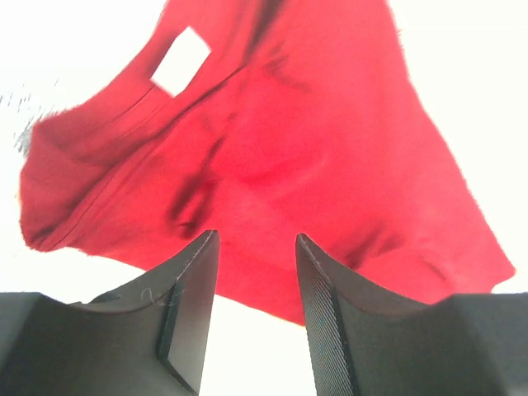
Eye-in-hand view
Question: how much further does the gripper need to advance to be level with the shirt seen at x=313, y=148
A rough figure will do.
Answer: 10 cm

Question: Is the shirt seen at x=313, y=148 leftward or rightward of the gripper?
Answer: Right

